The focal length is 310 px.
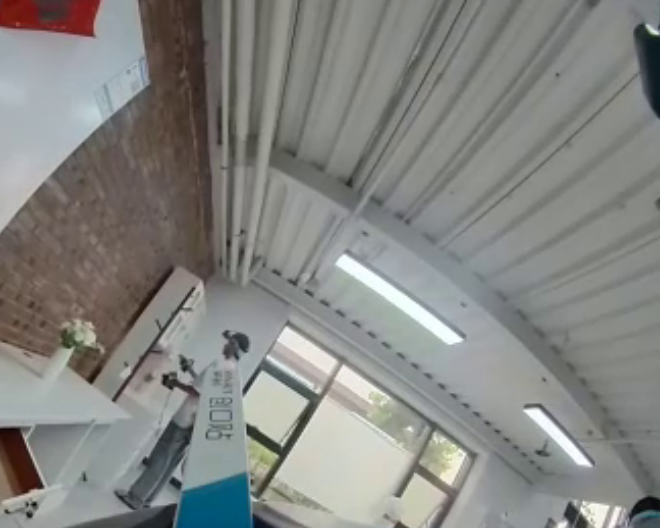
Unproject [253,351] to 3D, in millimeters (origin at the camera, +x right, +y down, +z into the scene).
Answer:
(-884, 1035, 3539)

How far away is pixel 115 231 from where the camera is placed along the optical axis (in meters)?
1.49

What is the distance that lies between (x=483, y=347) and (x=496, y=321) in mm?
900

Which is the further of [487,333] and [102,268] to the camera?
[487,333]

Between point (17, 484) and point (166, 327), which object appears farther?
point (166, 327)

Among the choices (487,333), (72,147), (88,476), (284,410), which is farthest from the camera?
(284,410)

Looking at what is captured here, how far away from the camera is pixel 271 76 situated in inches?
60.65

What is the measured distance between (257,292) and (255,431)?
1783mm

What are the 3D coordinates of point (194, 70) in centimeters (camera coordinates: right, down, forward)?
(-63.6, -110.2, 154.8)

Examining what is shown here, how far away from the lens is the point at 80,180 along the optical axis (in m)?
1.08

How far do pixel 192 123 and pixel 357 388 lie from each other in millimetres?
3585

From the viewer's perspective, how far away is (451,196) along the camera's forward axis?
2189 millimetres

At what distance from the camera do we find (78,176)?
1.06m

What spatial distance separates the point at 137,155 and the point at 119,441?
2.00 metres

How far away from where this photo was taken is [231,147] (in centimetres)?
209.0

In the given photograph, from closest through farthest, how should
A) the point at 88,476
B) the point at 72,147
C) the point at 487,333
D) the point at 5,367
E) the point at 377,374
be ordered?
the point at 72,147 → the point at 5,367 → the point at 88,476 → the point at 487,333 → the point at 377,374

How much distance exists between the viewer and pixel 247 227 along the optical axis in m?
2.79

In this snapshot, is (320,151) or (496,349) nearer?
(320,151)

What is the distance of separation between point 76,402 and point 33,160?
1169 mm

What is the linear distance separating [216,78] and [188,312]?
6.158 feet

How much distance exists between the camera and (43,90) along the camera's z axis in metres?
0.31

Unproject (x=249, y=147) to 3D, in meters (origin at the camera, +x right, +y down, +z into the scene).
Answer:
(-0.515, -0.832, 2.171)

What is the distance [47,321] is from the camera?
1143mm
